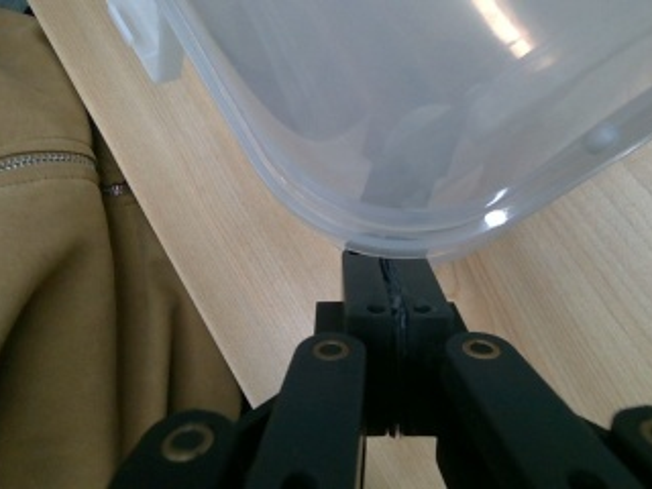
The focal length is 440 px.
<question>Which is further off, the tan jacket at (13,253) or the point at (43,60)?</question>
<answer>The point at (43,60)</answer>
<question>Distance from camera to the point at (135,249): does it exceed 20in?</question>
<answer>No</answer>
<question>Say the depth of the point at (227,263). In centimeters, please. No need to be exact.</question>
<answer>24cm</answer>
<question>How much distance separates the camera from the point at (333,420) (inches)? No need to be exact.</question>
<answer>2in</answer>
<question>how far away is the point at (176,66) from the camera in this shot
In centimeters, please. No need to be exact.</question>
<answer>19cm</answer>
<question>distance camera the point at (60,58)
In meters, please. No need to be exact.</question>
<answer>0.27m</answer>
